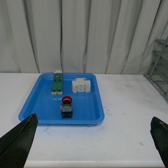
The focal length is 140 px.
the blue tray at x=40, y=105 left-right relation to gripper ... left
